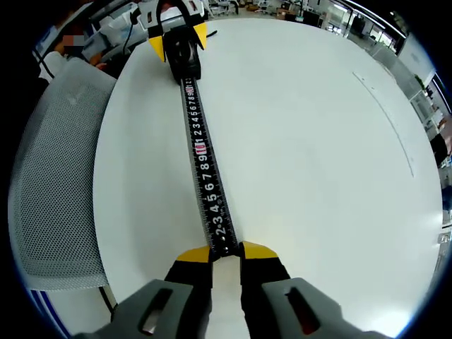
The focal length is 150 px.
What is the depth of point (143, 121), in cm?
17.7
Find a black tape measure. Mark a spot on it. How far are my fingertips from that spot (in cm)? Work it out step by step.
Where the fingertips would meet: at (232, 242), depth: about 12.5 cm
Black tape measure: at (215, 215), depth: about 12.2 cm
Forward = object depth - fingertip depth = 12.2 - 12.5 = -0.3 cm
Right of the fingertips: about -1.5 cm
Down from the fingertips: about -2.7 cm
Distance = sqrt(forward^2 + right^2 + down^2) = sqrt((-0.3)^2 + (-1.5)^2 + (-2.7)^2) = 3.1 cm
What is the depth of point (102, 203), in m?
0.144
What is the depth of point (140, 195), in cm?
14.5
